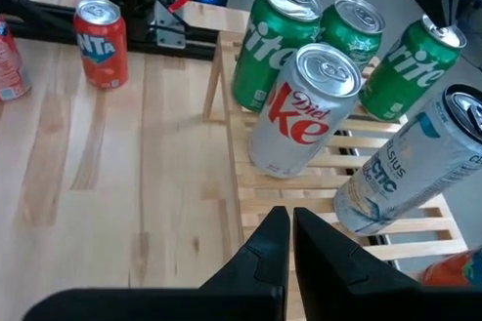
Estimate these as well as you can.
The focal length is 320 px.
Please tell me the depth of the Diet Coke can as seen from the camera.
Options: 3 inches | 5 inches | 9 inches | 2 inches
9 inches
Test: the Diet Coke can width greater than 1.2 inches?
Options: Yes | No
Yes
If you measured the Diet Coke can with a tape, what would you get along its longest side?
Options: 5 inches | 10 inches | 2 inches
5 inches
